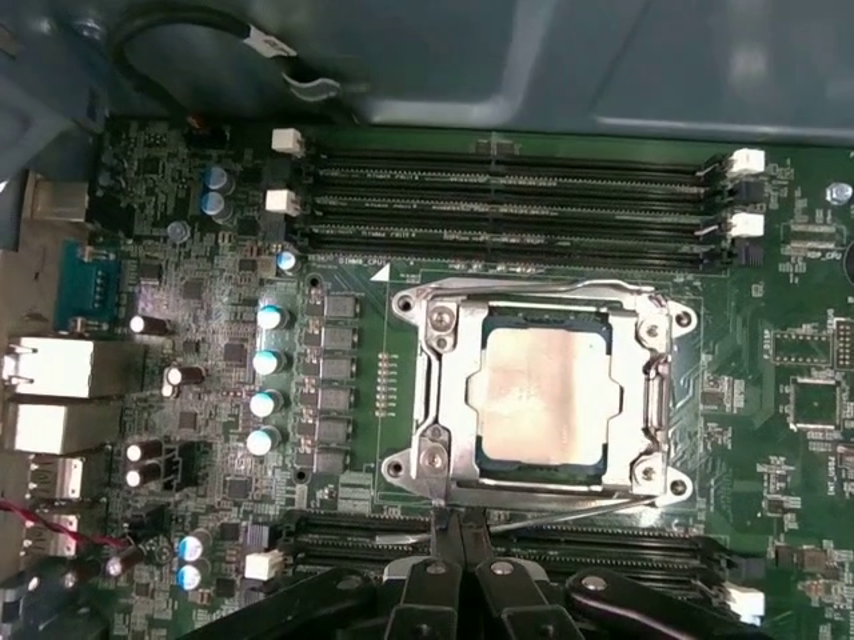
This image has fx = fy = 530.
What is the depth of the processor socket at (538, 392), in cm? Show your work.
Actual size ≈ 8.2 cm
Endpoints: (417, 388), (669, 398)
Apparent size = √((669 − 417)² + (398 − 388)²) = 252 px
Depth = focal length × actual size / apparent size = 530 × 8.2 / 252 = 17.2 cm
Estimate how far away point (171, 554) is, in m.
0.179
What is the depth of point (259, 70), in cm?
15.8
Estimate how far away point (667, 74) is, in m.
0.148
